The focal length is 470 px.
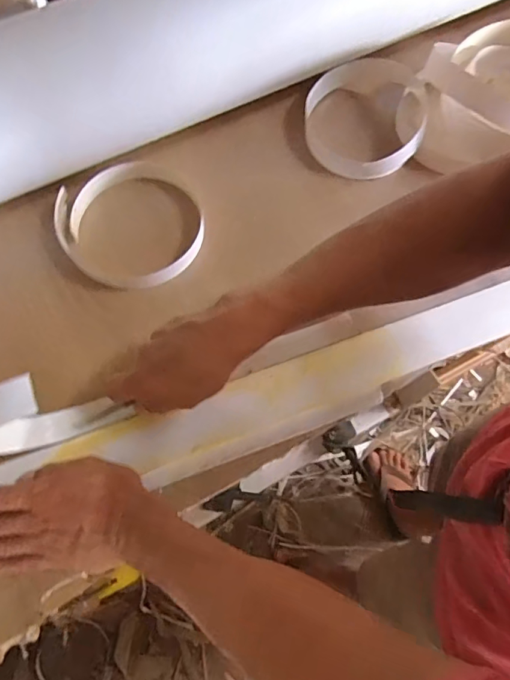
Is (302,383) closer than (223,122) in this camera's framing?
Yes

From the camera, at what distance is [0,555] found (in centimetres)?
37.0

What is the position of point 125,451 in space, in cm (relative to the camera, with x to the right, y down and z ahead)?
(-11.0, 9.4, 40.1)

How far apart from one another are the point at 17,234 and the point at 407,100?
437 mm

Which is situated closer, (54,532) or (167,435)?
(54,532)

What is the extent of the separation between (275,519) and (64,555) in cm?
84.9

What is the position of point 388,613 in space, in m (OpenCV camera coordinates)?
(0.191, 0.391, 0.674)

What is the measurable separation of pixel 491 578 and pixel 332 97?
0.52 metres

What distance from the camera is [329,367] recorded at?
43.8 centimetres

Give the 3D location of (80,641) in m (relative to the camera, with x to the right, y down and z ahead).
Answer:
(-0.385, 0.666, 1.043)

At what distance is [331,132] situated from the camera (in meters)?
0.51

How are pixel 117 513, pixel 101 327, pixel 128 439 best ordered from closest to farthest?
pixel 117 513 < pixel 128 439 < pixel 101 327

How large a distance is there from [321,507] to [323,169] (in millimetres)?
892

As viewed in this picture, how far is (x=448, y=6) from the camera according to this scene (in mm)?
760

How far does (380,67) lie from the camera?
1.695 ft

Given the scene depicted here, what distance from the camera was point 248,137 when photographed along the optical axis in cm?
50.6

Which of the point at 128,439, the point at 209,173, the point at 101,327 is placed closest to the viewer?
the point at 128,439

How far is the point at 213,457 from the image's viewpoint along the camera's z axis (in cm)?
41.6

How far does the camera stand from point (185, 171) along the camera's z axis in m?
0.49

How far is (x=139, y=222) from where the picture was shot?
0.47m

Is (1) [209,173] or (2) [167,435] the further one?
(1) [209,173]

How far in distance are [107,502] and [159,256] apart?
0.760 ft

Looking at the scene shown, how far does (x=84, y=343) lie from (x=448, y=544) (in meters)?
0.45
